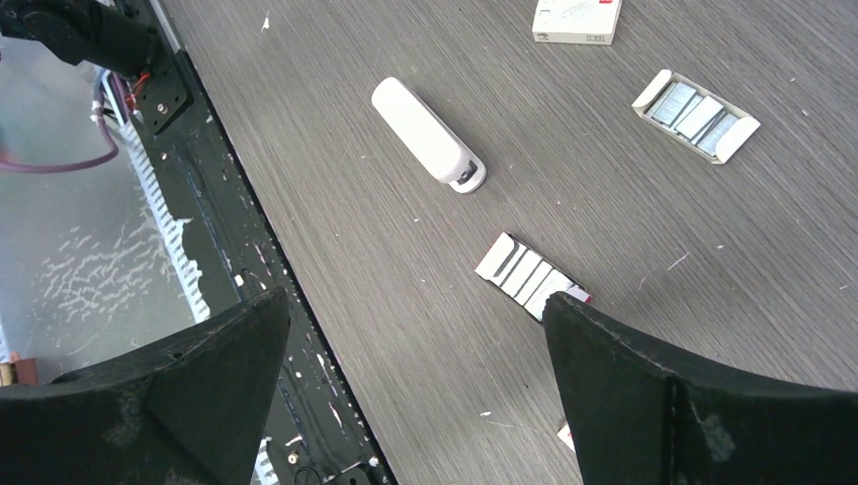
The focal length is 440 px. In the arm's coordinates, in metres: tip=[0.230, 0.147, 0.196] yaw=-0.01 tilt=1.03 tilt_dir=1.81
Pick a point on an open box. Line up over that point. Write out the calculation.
Open box: at (494, 259)
Spot straight below the gripper: (512, 298)
Offset right in the image ≈ -0.010 m
Offset up in the image ≈ 0.028 m
Image right, in the arm's axes = (cos(yaw), sin(yaw)) = (cos(-0.01), sin(-0.01)) = (1.000, -0.010)
Image up, in the arm's axes = (-sin(yaw), cos(yaw)) = (0.010, 1.000)
Move = offset right * image right + offset up * image up = -0.010 * (1.000, -0.010) + 0.028 * (0.010, 1.000) = (-0.010, 0.028) m
Goal = tip + move = (0.230, 0.147) + (-0.010, 0.028) = (0.220, 0.175) m
Length of the move = sqrt((-0.010)^2 + 0.028^2) = 0.030 m
Lined up before moving (within 0.02 m)? 0.030 >= 0.02, so no
